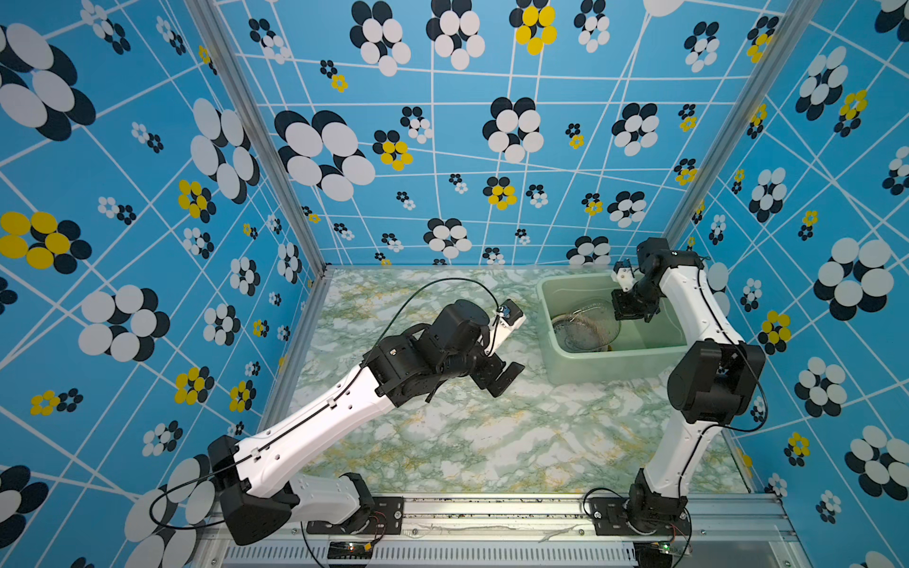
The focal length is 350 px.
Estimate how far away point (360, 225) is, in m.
1.134
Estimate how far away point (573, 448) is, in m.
0.844
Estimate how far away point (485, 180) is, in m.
1.018
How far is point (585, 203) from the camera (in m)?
1.080
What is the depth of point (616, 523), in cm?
73.7
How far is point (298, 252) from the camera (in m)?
1.138
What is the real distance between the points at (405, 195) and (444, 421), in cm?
66.4
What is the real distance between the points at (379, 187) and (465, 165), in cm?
26.2
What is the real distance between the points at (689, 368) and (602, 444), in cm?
41.1
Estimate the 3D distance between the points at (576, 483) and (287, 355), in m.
0.878
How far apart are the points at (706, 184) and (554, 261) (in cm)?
49.2
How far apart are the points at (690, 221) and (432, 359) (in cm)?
99.3
